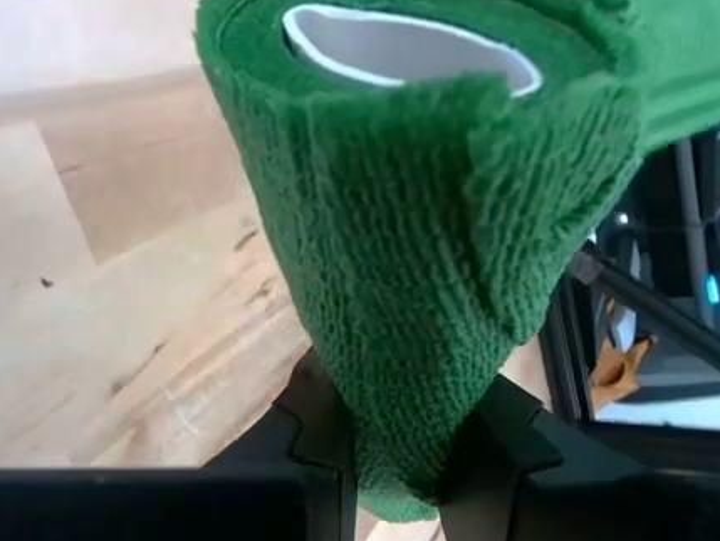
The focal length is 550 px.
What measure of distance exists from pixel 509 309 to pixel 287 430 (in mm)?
31

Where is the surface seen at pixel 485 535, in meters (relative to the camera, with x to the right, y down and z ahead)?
(0.015, 0.033, 0.068)

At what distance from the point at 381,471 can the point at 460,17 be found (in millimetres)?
66

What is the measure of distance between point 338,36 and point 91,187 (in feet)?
0.306

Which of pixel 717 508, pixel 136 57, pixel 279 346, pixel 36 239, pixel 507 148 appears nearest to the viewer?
pixel 717 508

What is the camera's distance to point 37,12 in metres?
0.125

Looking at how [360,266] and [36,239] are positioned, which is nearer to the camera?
[360,266]

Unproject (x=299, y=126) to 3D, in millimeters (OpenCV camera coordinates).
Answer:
(-6, -15, 55)

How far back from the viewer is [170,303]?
154 millimetres

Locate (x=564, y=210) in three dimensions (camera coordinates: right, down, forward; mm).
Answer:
(23, -7, 64)

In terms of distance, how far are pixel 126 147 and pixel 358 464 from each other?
0.356ft

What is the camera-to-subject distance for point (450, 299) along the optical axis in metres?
0.066

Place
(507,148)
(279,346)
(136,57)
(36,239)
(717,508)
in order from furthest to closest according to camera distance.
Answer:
(279,346)
(136,57)
(36,239)
(507,148)
(717,508)

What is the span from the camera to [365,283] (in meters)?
0.065

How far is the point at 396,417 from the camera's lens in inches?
3.03

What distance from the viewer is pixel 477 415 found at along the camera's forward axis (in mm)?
72

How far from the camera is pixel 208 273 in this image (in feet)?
0.546

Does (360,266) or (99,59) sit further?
(99,59)

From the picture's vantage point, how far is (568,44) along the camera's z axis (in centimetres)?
6.7

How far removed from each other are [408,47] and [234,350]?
12.5 centimetres

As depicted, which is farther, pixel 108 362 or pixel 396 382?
pixel 108 362

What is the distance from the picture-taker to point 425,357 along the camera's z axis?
0.233 ft

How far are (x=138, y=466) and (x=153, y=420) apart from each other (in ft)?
0.041
